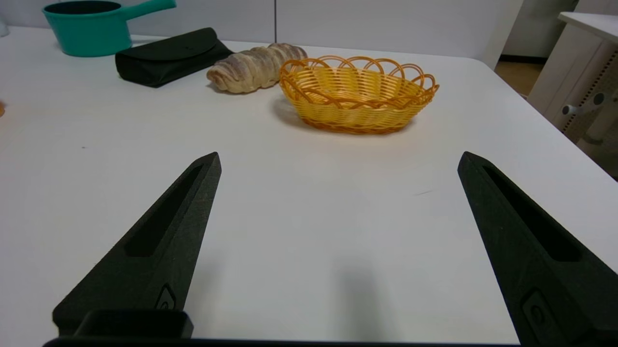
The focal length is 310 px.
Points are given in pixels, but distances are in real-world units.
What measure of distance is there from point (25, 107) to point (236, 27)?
1.188ft

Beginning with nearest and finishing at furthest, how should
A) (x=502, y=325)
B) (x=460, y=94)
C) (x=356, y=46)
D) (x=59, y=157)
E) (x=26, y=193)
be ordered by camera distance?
1. (x=502, y=325)
2. (x=26, y=193)
3. (x=59, y=157)
4. (x=460, y=94)
5. (x=356, y=46)

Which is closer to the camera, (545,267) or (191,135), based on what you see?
(545,267)

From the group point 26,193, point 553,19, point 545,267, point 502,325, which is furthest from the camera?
point 553,19

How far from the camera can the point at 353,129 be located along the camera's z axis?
35.9 cm

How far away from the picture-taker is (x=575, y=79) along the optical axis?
1.011 m

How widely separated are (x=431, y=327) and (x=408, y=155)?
18.7cm

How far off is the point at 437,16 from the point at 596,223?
1.444 ft

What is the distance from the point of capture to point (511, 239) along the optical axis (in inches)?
3.27

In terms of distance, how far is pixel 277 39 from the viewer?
0.608 metres

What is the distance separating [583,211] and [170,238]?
0.345 m

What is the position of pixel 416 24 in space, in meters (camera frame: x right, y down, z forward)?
(0.193, -0.278, 0.571)

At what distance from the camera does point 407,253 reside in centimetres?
23.0

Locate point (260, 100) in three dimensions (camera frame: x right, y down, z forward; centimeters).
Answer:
(-6.8, -9.9, 41.4)

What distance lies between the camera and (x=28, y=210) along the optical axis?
24.5 cm

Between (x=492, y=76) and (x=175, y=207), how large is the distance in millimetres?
592

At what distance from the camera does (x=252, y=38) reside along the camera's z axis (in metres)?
0.609

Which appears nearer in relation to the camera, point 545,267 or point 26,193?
point 545,267

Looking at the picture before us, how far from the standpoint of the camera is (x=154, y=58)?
1.409 feet

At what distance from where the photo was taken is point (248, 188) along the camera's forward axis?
279 millimetres

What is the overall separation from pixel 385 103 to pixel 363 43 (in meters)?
0.329

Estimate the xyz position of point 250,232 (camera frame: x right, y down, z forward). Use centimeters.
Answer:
(-4.6, 4.3, 23.9)
